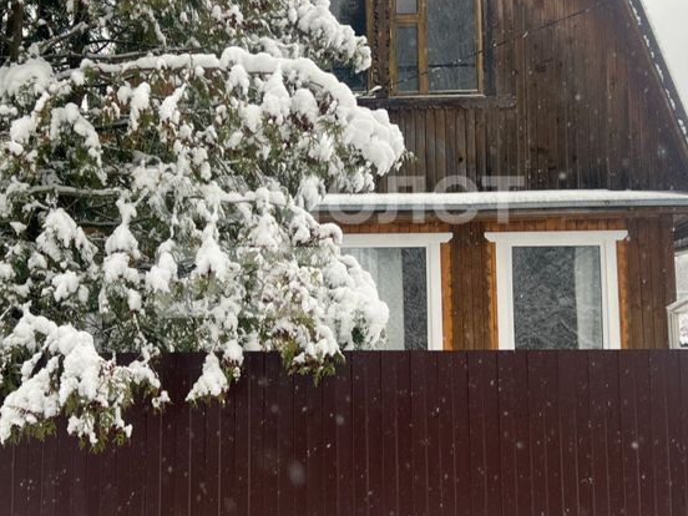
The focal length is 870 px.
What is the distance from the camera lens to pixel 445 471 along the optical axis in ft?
15.7

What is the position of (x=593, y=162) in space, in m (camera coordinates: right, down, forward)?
(2.36, -0.90, 8.23)

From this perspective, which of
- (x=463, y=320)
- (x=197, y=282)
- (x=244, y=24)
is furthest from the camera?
(x=463, y=320)

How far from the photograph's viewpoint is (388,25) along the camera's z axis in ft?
27.8

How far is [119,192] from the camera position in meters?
4.57

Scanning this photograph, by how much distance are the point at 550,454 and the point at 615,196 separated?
12.6 feet

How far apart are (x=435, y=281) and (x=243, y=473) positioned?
12.9 ft

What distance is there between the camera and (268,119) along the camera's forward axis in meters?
4.29

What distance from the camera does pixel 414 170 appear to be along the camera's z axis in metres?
8.19

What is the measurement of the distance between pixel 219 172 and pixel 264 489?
1.77 metres

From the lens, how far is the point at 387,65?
8.43 meters

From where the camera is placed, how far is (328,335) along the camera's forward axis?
4422mm

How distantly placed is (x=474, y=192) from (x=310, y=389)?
152 inches

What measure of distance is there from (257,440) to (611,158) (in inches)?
196

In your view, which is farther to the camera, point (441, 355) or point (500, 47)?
point (500, 47)

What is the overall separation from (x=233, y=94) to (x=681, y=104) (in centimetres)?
544

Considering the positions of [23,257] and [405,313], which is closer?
[23,257]

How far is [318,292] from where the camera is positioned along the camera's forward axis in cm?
449

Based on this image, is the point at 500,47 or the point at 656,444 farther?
the point at 500,47

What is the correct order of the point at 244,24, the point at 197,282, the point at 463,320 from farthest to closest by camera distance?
the point at 463,320, the point at 244,24, the point at 197,282

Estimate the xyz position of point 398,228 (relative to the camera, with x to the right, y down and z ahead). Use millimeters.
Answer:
(514, -279, 8250)

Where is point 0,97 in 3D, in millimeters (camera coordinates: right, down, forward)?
(-1772, -827, 4433)

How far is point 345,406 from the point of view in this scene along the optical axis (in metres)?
4.80
